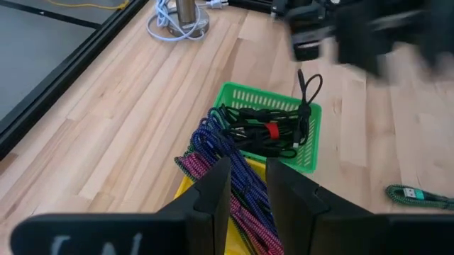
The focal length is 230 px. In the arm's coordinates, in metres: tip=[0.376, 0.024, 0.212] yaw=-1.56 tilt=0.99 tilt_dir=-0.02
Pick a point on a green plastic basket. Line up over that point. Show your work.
Green plastic basket: pixel (238, 95)
Spot straight below the gripper: (228, 249)
Gap right in the picture ~ 0.013 m
Gap up in the picture ~ 0.212 m
Picture right, in the arm's axes = (cos(yaw), sin(yaw)) = (cos(-1.56), sin(-1.56)) = (0.011, -1.000)
Picture up, in the arm's axes = (-sin(yaw), cos(yaw)) = (1.000, 0.011)
Move = gap right * picture right + gap up * picture up = 0.013 * (0.011, -1.000) + 0.212 * (1.000, 0.011) = (0.212, -0.011) m
Goal = tip + move = (0.376, 0.024) + (0.212, -0.011) = (0.588, 0.013) m
Length of the move = sqrt(0.212**2 + (-0.011)**2) = 0.212 m
Lined up to begin with (within 0.02 m)? 0.212 >= 0.02, so no
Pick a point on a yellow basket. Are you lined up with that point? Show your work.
Yellow basket: pixel (234, 237)
Spot straight below the gripper: (228, 249)
Gap right in the picture ~ 0.006 m
Gap up in the picture ~ 0.010 m
Picture right, in the arm's axes = (cos(yaw), sin(yaw)) = (cos(-1.56), sin(-1.56)) = (0.011, -1.000)
Picture up, in the arm's axes = (-sin(yaw), cos(yaw)) = (1.000, 0.011)
Move = gap right * picture right + gap up * picture up = 0.006 * (0.011, -1.000) + 0.010 * (1.000, 0.011) = (0.010, -0.006) m
Goal = tip + move = (0.376, 0.024) + (0.010, -0.006) = (0.386, 0.018) m
Length of the move = sqrt(0.010**2 + (-0.006)**2) = 0.012 m
Lined up (within 0.02 m)? 0.012 < 0.02, so yes
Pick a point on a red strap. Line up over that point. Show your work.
Red strap: pixel (272, 126)
Spot straight below the gripper: (228, 249)
Gap right in the picture ~ 0.060 m
Gap up in the picture ~ 0.151 m
Picture right, in the arm's axes = (cos(yaw), sin(yaw)) = (cos(-1.56), sin(-1.56)) = (0.011, -1.000)
Picture up, in the arm's axes = (-sin(yaw), cos(yaw)) = (1.000, 0.011)
Move = gap right * picture right + gap up * picture up = 0.060 * (0.011, -1.000) + 0.151 * (1.000, 0.011) = (0.152, -0.058) m
Goal = tip + move = (0.376, 0.024) + (0.152, -0.058) = (0.528, -0.034) m
Length of the move = sqrt(0.152**2 + (-0.058)**2) = 0.163 m
Lined up to begin with (within 0.02 m)? 0.163 >= 0.02, so no
